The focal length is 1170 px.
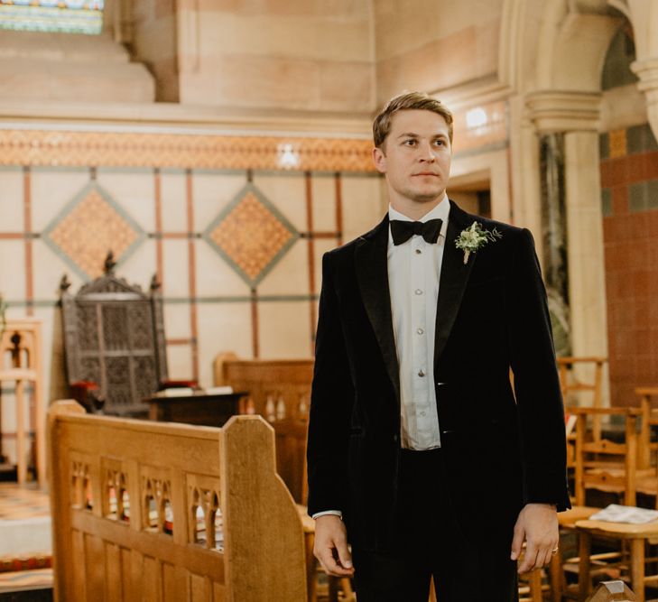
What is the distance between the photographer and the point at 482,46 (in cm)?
952

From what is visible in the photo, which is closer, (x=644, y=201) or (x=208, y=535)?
(x=208, y=535)

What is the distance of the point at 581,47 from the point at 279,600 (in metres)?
6.42

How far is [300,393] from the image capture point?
795 cm

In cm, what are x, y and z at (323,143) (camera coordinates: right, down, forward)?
(-5, -146, 1080)

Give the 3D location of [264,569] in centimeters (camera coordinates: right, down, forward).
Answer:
(-20, 84, 367)

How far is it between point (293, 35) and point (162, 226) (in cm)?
217

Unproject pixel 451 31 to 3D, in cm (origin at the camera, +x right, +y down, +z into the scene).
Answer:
(104, -228, 984)

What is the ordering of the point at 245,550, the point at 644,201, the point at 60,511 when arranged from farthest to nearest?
the point at 644,201
the point at 60,511
the point at 245,550

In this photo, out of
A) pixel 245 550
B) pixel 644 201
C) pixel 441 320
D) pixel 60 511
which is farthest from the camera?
pixel 644 201

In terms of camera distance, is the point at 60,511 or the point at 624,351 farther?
the point at 624,351

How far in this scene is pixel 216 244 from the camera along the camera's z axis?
10461mm

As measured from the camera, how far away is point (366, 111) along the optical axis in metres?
11.0

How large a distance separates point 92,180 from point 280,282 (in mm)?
1913

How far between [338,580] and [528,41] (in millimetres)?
5032

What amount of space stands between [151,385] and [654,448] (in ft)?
15.5

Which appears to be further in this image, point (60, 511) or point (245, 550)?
point (60, 511)

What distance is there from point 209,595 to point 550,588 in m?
2.34

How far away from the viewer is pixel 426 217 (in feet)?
7.75

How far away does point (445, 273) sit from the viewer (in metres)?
2.31

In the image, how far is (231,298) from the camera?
1050 cm

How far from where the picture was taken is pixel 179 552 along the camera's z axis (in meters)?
4.11

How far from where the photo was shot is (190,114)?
405 inches
